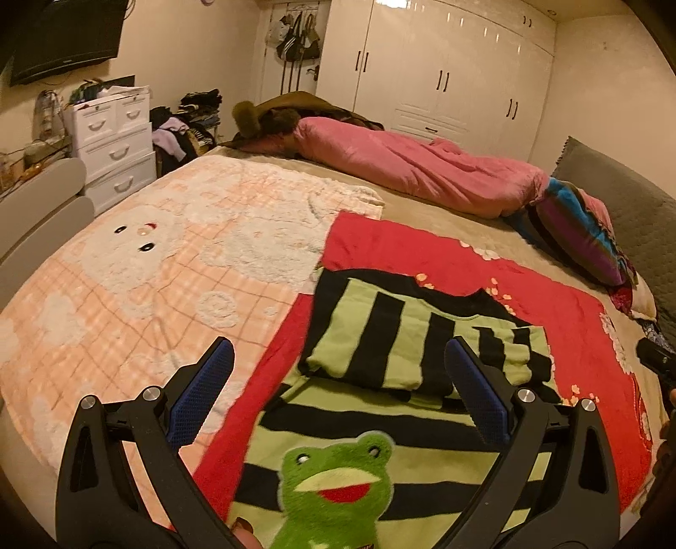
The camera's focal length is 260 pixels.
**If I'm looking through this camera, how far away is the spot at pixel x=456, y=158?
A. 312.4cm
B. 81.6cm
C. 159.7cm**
B

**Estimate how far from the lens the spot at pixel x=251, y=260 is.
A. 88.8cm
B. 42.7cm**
B

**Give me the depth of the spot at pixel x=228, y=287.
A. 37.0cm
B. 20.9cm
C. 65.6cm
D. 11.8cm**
A

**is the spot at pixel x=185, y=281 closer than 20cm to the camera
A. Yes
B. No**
B

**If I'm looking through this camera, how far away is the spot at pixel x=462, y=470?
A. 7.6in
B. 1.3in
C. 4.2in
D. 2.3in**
A

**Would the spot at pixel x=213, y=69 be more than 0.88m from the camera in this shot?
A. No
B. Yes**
B

